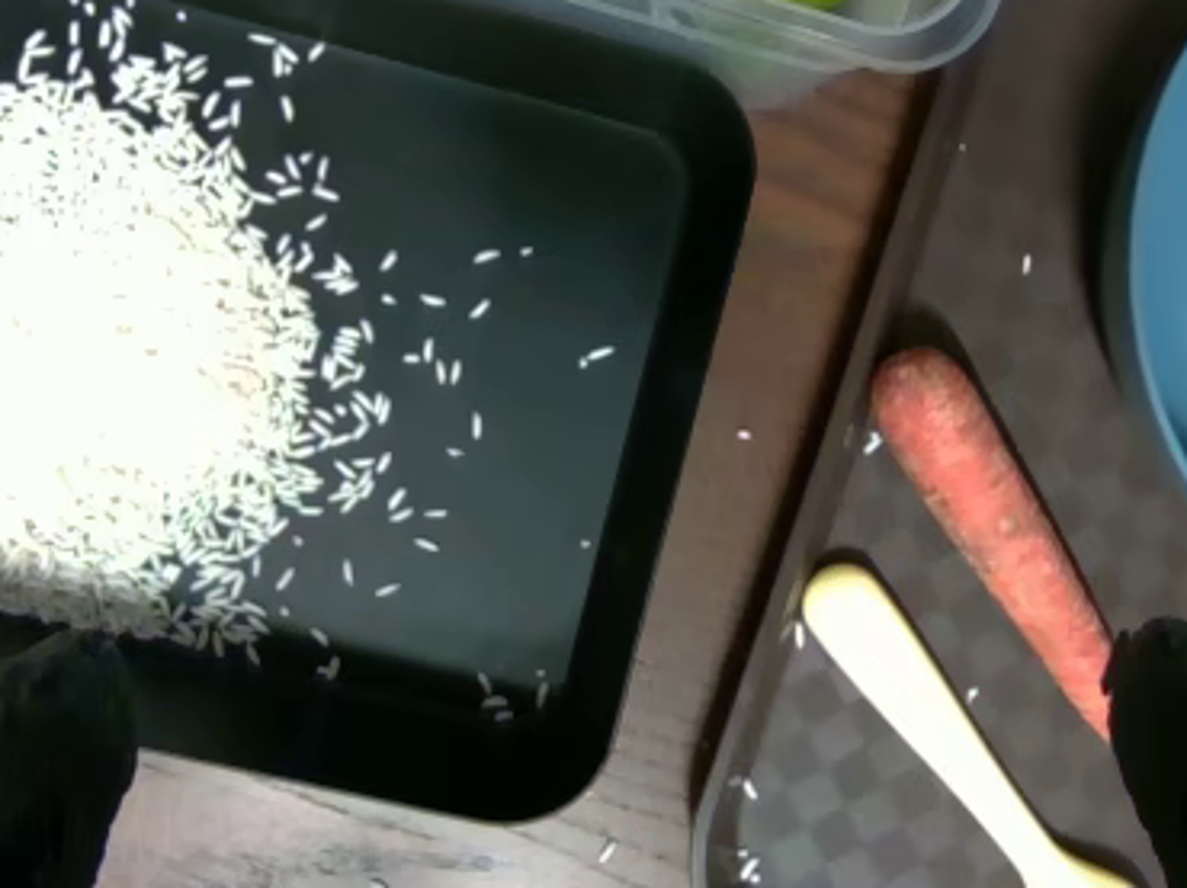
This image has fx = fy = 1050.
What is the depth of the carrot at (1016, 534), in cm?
29.2
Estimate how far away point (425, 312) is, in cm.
28.1
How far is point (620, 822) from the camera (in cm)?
28.8
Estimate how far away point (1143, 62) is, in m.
0.302
